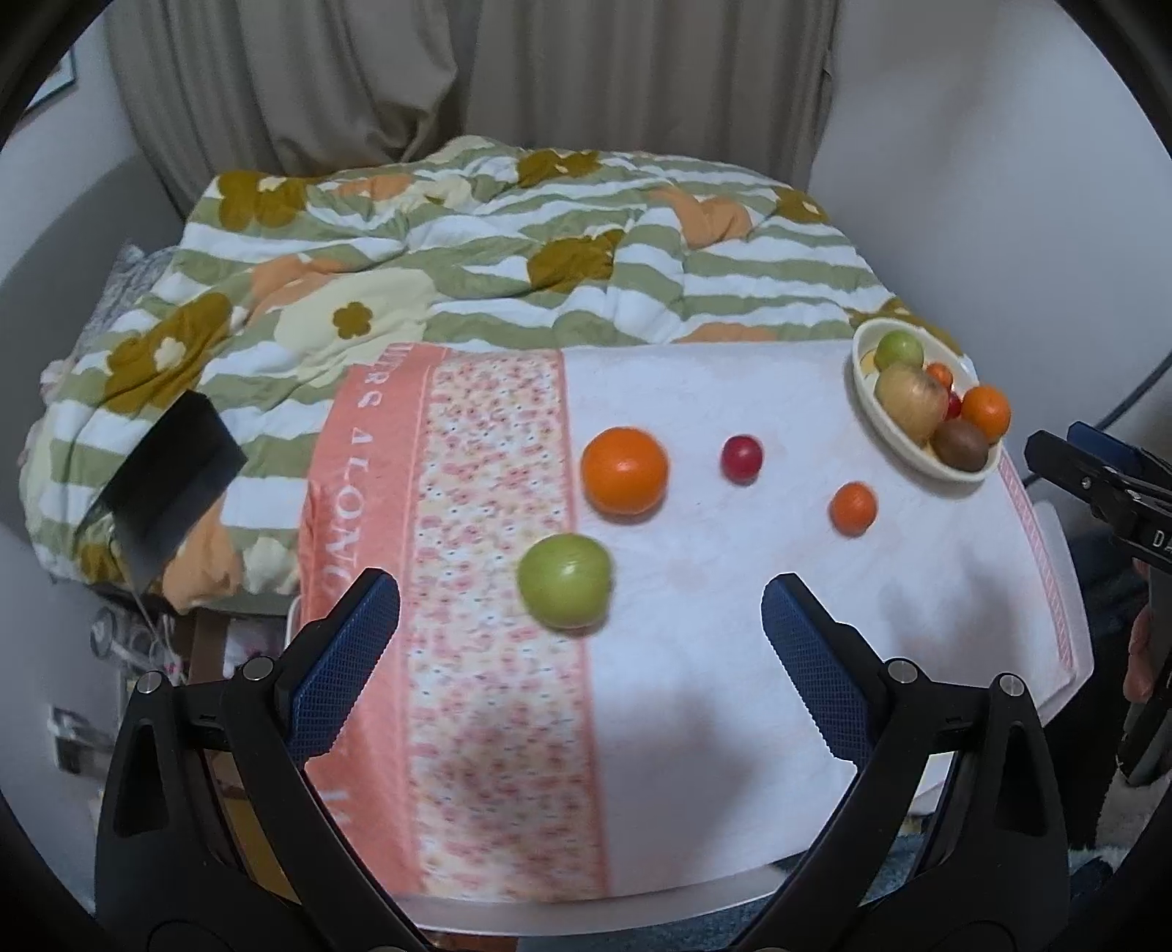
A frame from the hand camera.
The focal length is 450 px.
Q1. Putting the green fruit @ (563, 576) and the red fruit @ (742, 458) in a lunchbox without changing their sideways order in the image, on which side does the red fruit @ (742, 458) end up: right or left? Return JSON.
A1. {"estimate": "right"}

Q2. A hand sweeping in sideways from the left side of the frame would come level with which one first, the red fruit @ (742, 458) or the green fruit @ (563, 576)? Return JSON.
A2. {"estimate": "the green fruit"}

